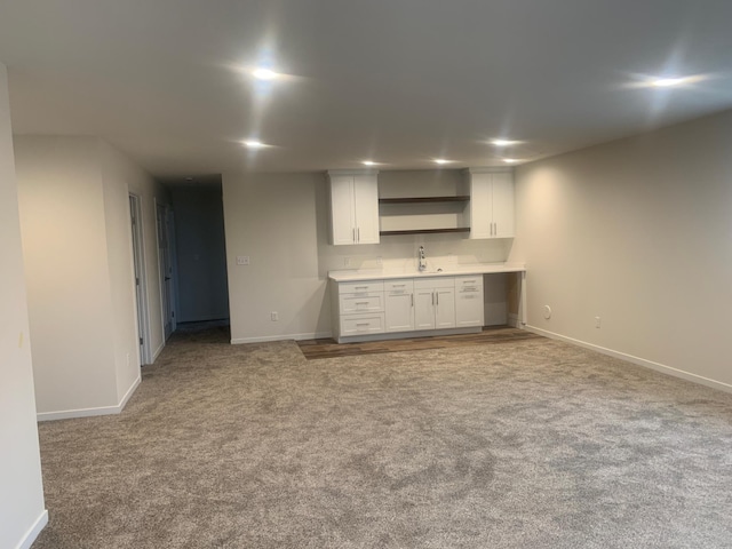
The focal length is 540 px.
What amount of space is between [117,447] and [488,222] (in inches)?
221

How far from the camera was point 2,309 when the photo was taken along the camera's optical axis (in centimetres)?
249

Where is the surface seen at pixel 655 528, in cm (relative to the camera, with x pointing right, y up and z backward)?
(135, -118, -252)

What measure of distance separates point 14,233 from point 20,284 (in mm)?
255

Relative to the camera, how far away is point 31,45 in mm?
2373

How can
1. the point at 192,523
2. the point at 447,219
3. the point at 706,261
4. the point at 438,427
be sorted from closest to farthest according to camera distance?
the point at 192,523, the point at 438,427, the point at 706,261, the point at 447,219

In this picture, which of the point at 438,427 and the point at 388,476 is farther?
the point at 438,427

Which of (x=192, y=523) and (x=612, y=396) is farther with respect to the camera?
(x=612, y=396)

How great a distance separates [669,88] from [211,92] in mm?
2902

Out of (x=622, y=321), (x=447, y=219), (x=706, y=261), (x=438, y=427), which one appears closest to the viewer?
(x=438, y=427)

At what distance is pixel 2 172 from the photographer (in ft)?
8.42

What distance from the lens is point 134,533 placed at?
2.66m

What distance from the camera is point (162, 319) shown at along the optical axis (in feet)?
24.5

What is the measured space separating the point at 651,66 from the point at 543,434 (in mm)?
2390

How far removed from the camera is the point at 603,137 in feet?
17.7

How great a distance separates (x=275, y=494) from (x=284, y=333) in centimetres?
462

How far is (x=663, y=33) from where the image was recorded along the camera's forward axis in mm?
2510

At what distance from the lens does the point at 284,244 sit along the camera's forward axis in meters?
7.48

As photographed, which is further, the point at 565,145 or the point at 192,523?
the point at 565,145

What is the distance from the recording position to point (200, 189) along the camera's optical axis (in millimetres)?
9602

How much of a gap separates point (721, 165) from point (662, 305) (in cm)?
137

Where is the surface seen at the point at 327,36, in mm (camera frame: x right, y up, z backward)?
(-169, 1054, -2395)

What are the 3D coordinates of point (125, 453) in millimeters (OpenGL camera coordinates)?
(-1634, -1215, -3678)
